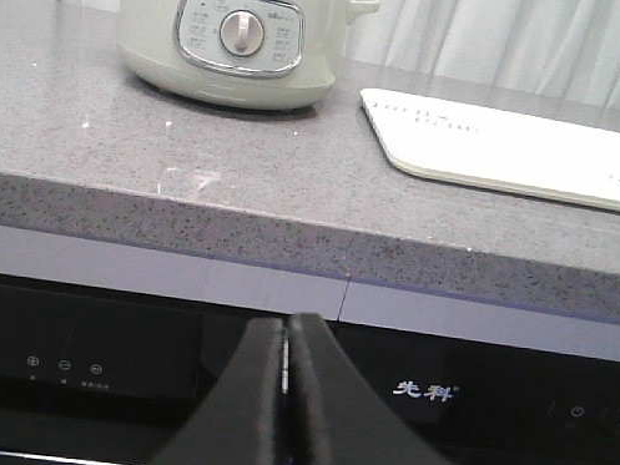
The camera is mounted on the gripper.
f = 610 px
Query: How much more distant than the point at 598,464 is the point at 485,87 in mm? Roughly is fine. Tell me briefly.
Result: It's 456 mm deeper.
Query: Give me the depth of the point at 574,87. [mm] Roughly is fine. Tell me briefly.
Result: I'd estimate 1074 mm.
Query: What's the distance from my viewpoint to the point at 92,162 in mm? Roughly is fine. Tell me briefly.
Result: Around 428 mm.
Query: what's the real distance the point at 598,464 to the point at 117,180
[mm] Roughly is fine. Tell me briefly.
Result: It comes to 489 mm.
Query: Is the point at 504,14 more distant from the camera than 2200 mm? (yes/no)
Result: No
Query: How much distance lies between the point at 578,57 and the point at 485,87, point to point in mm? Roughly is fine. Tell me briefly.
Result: Close to 169 mm.
